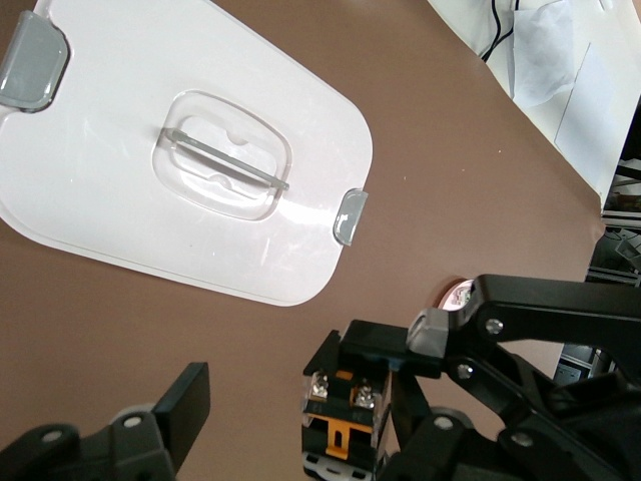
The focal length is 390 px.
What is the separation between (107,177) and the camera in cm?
30.2

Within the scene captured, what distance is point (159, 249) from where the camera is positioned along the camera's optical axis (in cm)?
33.2

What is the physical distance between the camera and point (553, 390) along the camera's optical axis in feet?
0.60

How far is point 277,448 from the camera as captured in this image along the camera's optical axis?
2.036ft

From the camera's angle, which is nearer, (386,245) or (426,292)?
(386,245)

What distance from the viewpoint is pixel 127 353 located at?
0.47 metres

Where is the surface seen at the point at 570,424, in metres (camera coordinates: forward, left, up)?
(0.160, -0.102, -0.075)

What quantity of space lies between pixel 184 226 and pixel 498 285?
0.26 m

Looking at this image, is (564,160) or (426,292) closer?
(426,292)

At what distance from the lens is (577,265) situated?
44.55 inches

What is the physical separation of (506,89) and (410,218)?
14.86 inches

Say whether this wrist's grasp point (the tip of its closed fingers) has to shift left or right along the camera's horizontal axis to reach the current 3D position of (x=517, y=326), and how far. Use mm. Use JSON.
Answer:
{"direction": "right", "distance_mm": 81}

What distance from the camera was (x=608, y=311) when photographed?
0.13 m

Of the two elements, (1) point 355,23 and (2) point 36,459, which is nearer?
(2) point 36,459

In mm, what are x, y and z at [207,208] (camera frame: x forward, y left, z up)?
(350, 105, 32)

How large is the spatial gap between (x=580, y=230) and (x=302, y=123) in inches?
41.51

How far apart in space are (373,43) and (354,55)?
44mm

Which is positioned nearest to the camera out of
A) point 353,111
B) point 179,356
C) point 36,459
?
point 36,459

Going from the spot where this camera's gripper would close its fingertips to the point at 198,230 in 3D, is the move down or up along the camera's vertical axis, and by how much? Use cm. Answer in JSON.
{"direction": "up", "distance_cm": 7.5}

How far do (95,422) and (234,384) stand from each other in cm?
17.6

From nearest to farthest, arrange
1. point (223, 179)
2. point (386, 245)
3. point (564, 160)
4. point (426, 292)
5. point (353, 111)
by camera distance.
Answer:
point (223, 179), point (353, 111), point (386, 245), point (426, 292), point (564, 160)

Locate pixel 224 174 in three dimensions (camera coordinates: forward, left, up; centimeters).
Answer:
(35.4, 9.0, 6.4)

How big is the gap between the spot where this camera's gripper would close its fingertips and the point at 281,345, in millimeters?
445

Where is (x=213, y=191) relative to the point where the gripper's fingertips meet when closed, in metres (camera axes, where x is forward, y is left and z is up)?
(0.187, 0.089, 0.110)

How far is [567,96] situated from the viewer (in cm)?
96.8

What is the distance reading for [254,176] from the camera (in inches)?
14.57

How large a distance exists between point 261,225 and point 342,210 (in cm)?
9.5
